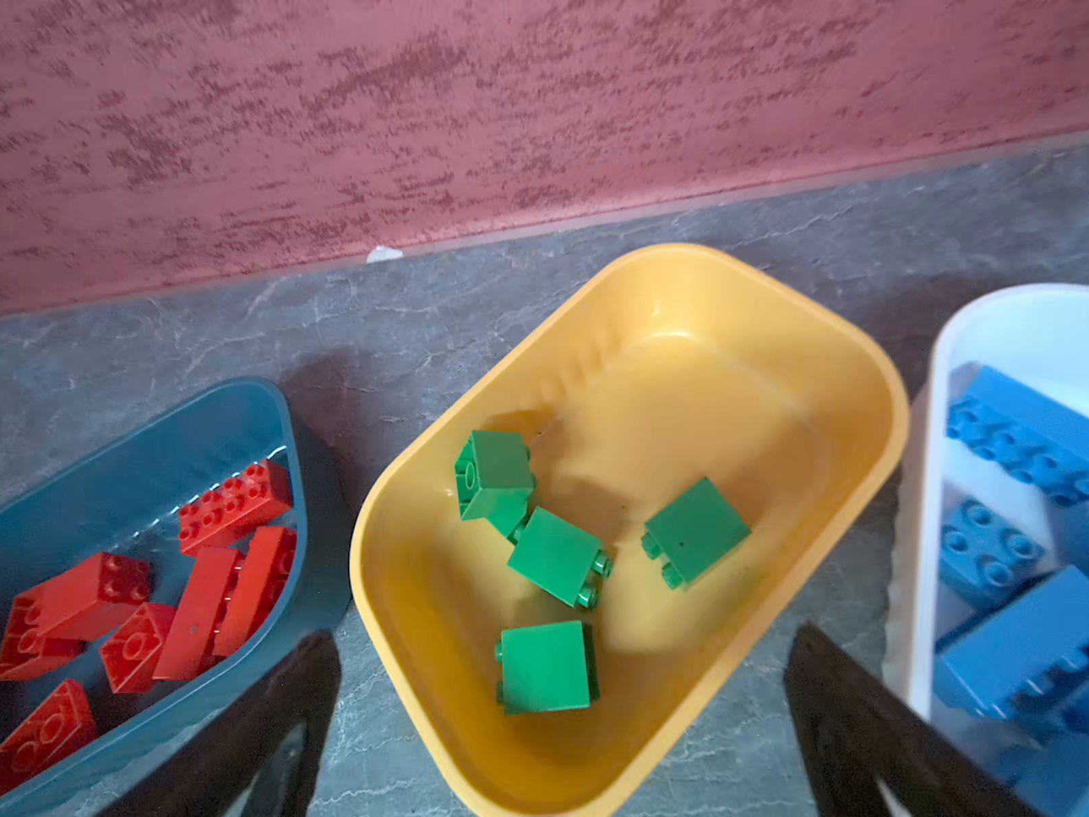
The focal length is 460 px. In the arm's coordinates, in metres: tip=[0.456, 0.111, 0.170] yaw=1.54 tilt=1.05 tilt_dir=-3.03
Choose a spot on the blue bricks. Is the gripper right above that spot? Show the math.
Blue bricks: pixel (1042, 446)
Where the gripper would land: (628, 684)
Offset right in the image: about 0.195 m
Offset up in the image: about 0.081 m
Image right, in the arm's axes = (cos(yaw), sin(yaw)) = (cos(1.54), sin(1.54)) = (0.031, 1.000)
Image up, in the arm's axes = (-sin(yaw), cos(yaw)) = (-1.000, 0.031)
Move = offset right * image right + offset up * image up = 0.195 * (0.031, 1.000) + 0.081 * (-1.000, 0.031) = (-0.075, 0.198) m
Goal = tip + move = (0.456, 0.111) + (-0.075, 0.198) = (0.381, 0.309) m
Distance to move = sqrt((-0.075)^2 + 0.198^2) = 0.212 m
Lined up (within 0.02 m)? 0.212 >= 0.02, so no
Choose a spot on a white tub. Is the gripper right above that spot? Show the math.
White tub: pixel (1076, 332)
Where the gripper would land: (628, 684)
Offset right in the image: about 0.217 m
Offset up in the image: about 0.123 m
Image right, in the arm's axes = (cos(yaw), sin(yaw)) = (cos(1.54), sin(1.54)) = (0.031, 1.000)
Image up, in the arm's axes = (-sin(yaw), cos(yaw)) = (-1.000, 0.031)
Move = offset right * image right + offset up * image up = 0.217 * (0.031, 1.000) + 0.123 * (-1.000, 0.031) = (-0.116, 0.221) m
Goal = tip + move = (0.456, 0.111) + (-0.116, 0.221) = (0.340, 0.332) m
Distance to move = sqrt((-0.116)^2 + 0.221^2) = 0.250 m
Lined up (within 0.02 m)? 0.250 >= 0.02, so no
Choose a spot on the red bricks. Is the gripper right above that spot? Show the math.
Red bricks: pixel (235, 502)
Where the gripper would land: (628, 684)
Offset right in the image: about -0.237 m
Offset up in the image: about 0.098 m
Image right, in the arm's axes = (cos(yaw), sin(yaw)) = (cos(1.54), sin(1.54)) = (0.031, 1.000)
Image up, in the arm's axes = (-sin(yaw), cos(yaw)) = (-1.000, 0.031)
Move = offset right * image right + offset up * image up = -0.237 * (0.031, 1.000) + 0.098 * (-1.000, 0.031) = (-0.105, -0.234) m
Goal = tip + move = (0.456, 0.111) + (-0.105, -0.234) = (0.351, -0.123) m
Distance to move = sqrt((-0.105)^2 + (-0.234)^2) = 0.256 m
Lined up (within 0.02 m)? 0.256 >= 0.02, so no
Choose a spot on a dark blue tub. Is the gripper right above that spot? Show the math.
Dark blue tub: pixel (193, 438)
Where the gripper would land: (628, 684)
Offset right in the image: about -0.266 m
Offset up in the image: about 0.135 m
Image right, in the arm's axes = (cos(yaw), sin(yaw)) = (cos(1.54), sin(1.54)) = (0.031, 1.000)
Image up, in the arm's axes = (-sin(yaw), cos(yaw)) = (-1.000, 0.031)
Move = offset right * image right + offset up * image up = -0.266 * (0.031, 1.000) + 0.135 * (-1.000, 0.031) = (-0.143, -0.262) m
Goal = tip + move = (0.456, 0.111) + (-0.143, -0.262) = (0.313, -0.151) m
Distance to move = sqrt((-0.143)^2 + (-0.262)^2) = 0.298 m
Lined up (within 0.02 m)? 0.298 >= 0.02, so no
